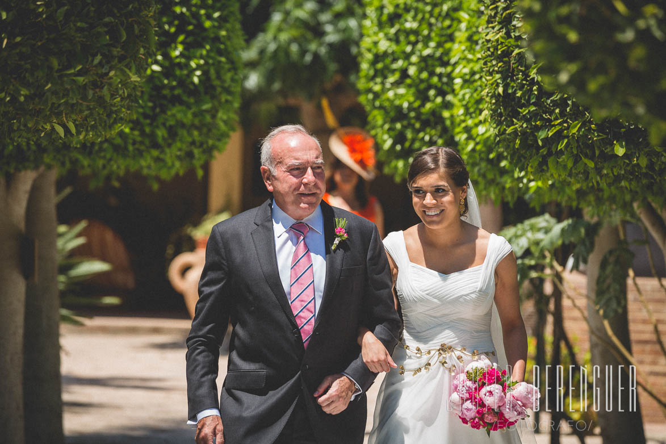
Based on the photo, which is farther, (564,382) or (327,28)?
(327,28)

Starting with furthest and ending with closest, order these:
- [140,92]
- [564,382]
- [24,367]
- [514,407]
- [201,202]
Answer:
[201,202] > [564,382] > [24,367] > [140,92] > [514,407]

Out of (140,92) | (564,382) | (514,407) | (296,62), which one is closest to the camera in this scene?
(514,407)

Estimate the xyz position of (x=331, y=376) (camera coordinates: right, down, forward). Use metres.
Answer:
(-0.01, 0.62, 6.29)

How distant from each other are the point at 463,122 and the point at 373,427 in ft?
9.95

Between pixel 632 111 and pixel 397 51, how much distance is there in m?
8.37

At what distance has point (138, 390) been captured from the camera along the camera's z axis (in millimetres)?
17156

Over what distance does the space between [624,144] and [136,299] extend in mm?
25926

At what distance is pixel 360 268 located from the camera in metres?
6.52

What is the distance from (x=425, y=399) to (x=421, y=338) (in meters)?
0.36

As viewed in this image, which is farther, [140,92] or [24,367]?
[24,367]

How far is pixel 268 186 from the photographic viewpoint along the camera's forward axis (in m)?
6.79

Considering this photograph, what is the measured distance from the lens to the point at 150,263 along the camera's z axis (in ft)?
106

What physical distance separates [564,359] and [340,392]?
8.77 m

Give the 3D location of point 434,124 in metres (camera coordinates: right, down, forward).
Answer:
(0.74, -0.71, 11.34)

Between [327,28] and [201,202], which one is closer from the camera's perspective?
[327,28]

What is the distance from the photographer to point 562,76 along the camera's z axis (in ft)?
11.0

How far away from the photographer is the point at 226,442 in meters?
6.30

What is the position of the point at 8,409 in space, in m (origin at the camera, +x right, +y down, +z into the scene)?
(-2.06, 1.19, 9.95)

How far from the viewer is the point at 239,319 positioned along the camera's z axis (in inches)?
255

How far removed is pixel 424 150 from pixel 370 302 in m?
1.06

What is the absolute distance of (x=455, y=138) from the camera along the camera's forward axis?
9.99 meters

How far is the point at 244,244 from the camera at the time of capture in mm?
6512
